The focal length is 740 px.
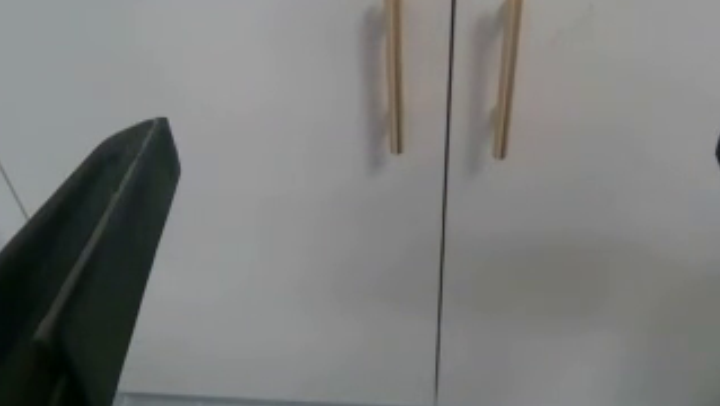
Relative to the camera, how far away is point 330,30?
0.529 m

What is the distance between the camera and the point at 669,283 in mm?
698

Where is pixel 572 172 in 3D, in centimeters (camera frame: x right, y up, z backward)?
(17.5, 2.5, -60.8)

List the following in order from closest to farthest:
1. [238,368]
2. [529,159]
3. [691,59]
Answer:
[691,59], [529,159], [238,368]

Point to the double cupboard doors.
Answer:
[220,95]

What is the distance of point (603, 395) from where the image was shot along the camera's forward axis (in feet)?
2.806

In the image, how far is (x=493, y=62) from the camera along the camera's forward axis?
1.754ft

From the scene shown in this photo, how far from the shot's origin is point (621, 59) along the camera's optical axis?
0.521 meters

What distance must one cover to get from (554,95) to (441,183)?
130 millimetres

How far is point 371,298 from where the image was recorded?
2.501 feet

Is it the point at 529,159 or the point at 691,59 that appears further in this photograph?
the point at 529,159

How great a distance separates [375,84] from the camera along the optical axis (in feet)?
1.839

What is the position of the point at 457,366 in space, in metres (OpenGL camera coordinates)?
(0.108, -0.186, -0.843)

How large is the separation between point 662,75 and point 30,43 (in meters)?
0.476

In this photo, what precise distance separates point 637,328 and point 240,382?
46.8 centimetres

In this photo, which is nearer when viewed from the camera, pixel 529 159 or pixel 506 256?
pixel 529 159

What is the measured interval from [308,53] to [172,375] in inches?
20.55

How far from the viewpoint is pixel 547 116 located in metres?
0.566
